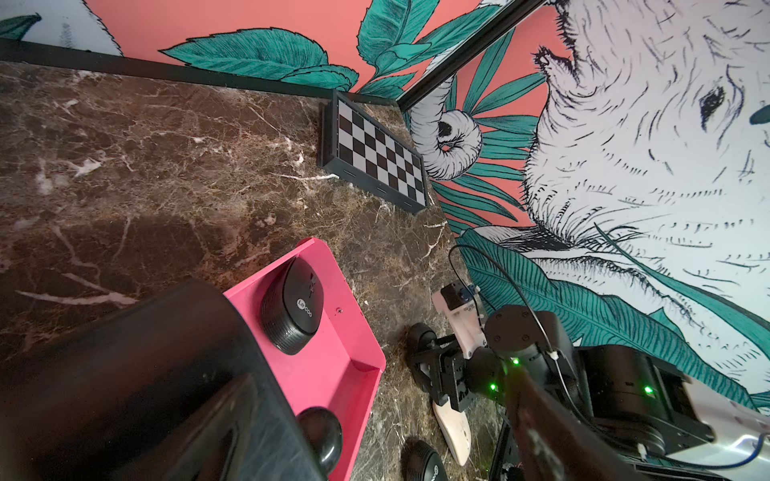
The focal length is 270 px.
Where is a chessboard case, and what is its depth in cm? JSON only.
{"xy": [338, 166], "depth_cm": 41.7}
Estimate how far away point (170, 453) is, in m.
0.062
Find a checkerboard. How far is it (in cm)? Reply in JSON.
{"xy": [362, 146], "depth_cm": 45.7}
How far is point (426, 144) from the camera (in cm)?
76.3
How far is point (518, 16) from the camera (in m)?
0.553
